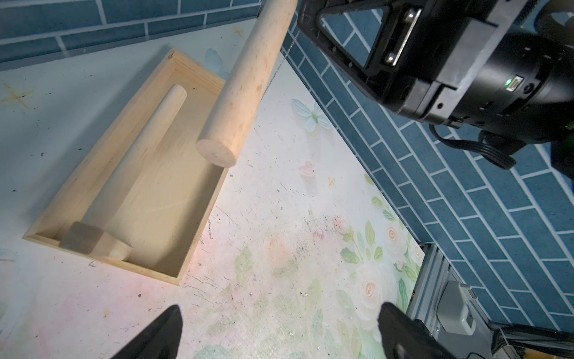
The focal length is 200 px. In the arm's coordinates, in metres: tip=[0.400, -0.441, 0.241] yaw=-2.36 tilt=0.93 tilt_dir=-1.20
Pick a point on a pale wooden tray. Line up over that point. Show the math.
Pale wooden tray: at (160, 218)
Going straight down, the gripper lands at: (206, 284)
Offset right in the image ≈ -0.070 m
Offset up in the image ≈ 0.080 m
Image right, in the arm's axes = (cos(yaw), sin(yaw)) = (cos(-2.36), sin(-2.36)) = (-0.710, -0.704)
Image up, in the arm's axes = (-sin(yaw), cos(yaw)) = (0.704, -0.710)
Move = offset right × image right + offset up × image up = -0.070 × (-0.710, -0.704) + 0.080 × (0.704, -0.710) = (0.106, -0.008) m
Target = tip + move = (0.400, -0.441) + (0.106, -0.008) = (0.506, -0.449) m
Length of the move = √(0.106² + (-0.008)²) = 0.106 m
Lined up already (within 0.02 m)? 0.106 ≥ 0.02, so no
